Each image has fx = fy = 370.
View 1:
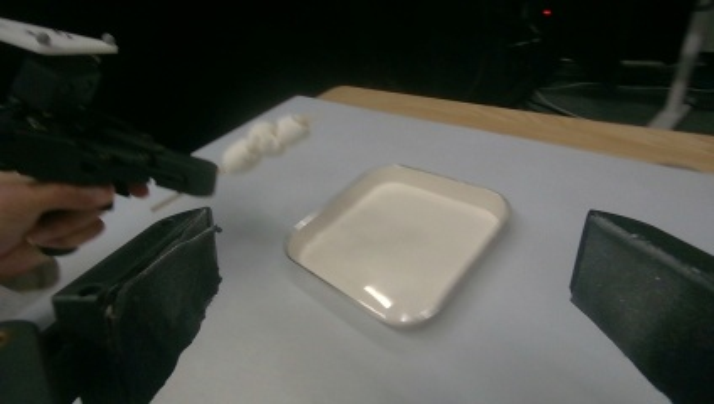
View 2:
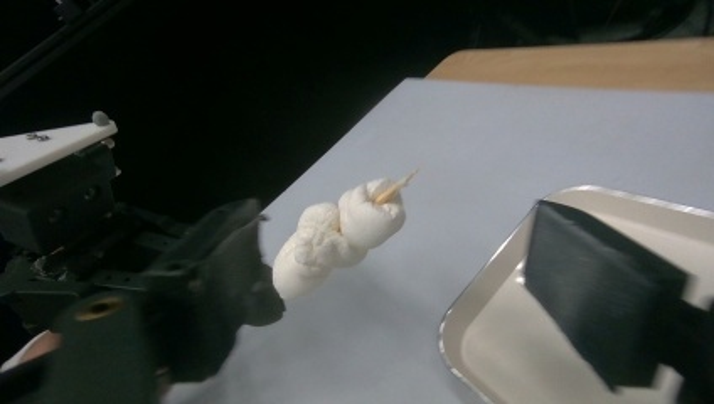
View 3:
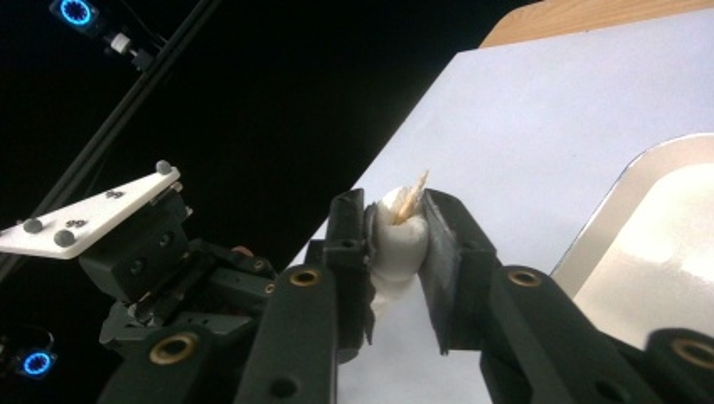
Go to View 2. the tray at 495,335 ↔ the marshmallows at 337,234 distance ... 6.0 inches
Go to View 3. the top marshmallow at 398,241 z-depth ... 3.8 inches
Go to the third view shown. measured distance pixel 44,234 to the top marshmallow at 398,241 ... 6.2 inches
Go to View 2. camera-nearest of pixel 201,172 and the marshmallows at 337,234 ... the marshmallows at 337,234
